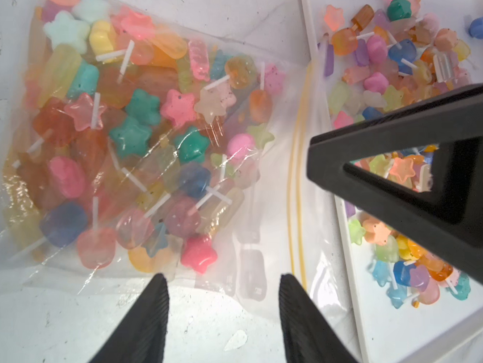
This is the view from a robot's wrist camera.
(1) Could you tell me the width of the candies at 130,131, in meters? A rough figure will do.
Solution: 0.02 m
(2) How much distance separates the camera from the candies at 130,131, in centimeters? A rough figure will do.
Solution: 15 cm
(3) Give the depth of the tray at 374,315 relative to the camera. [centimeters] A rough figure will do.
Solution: 22 cm
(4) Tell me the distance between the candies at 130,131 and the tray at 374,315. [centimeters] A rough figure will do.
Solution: 25 cm
